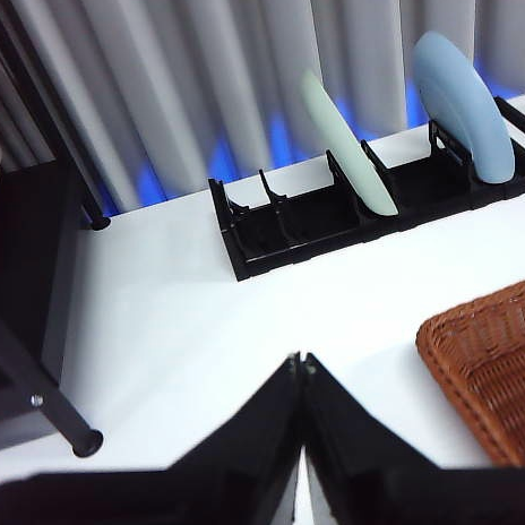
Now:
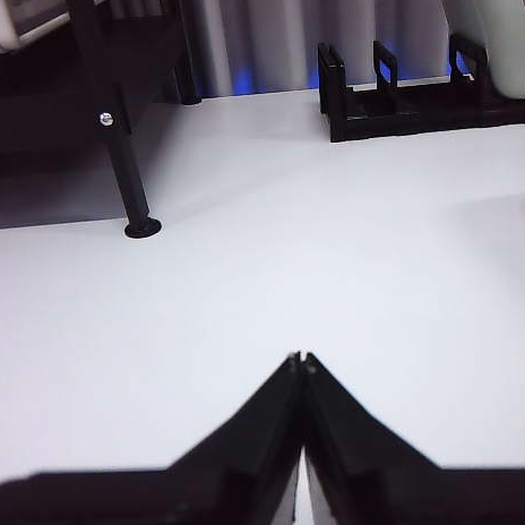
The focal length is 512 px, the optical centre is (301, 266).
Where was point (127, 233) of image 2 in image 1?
[76, 454]
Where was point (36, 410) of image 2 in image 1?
out of view
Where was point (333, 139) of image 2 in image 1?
[237, 278]
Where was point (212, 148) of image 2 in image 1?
[131, 303]
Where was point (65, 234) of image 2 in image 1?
[21, 459]
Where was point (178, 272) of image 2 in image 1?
hidden
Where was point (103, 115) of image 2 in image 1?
[34, 398]
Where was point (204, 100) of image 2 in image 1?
[112, 219]
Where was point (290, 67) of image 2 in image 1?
[187, 172]
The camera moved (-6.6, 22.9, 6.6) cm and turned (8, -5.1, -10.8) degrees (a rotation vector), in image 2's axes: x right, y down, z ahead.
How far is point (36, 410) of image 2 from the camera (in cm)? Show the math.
In image 1: out of view, so can't triangulate
Estimated depth ≈ 26.5 cm
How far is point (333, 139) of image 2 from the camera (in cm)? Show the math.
In image 1: (237, 278)
Lens distortion: small
Without the rotation = (237, 278) rotated by (-8, 5.1, 10.8) degrees = (274, 341)
Disparity in y = 341 − 139 = 202 px
Pixels from centre = 341 − 266 = 75 px
Depth = (focal length × move down − pixels from centre × move ahead) / disparity = (512 × 22.9 − 75 × 6.6) / 202 = (11724.8 − 495) / 202 = 11229.8 / 202 = 55.6 cm
